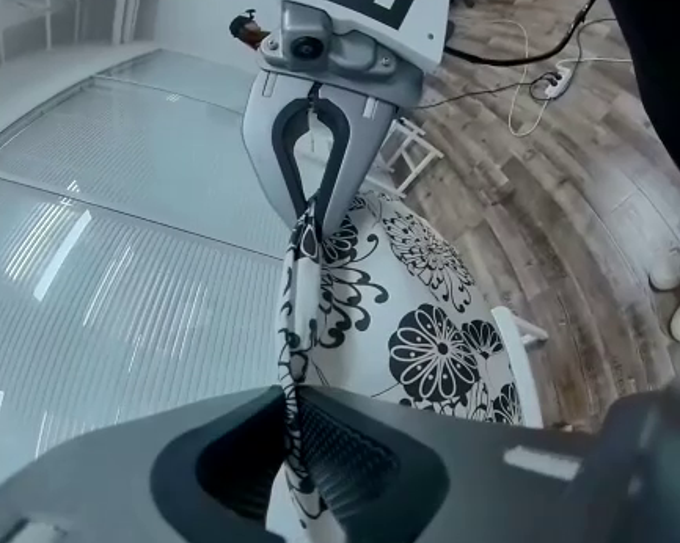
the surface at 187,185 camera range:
79.2 cm
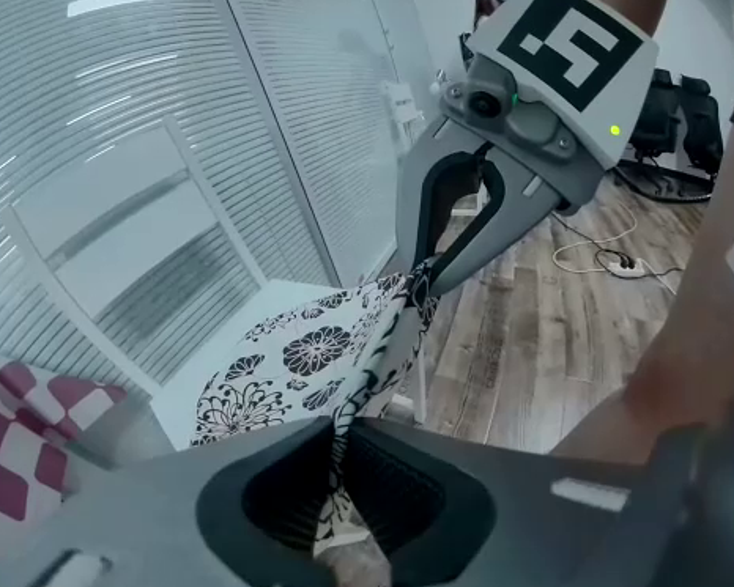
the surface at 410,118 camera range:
130.1 cm
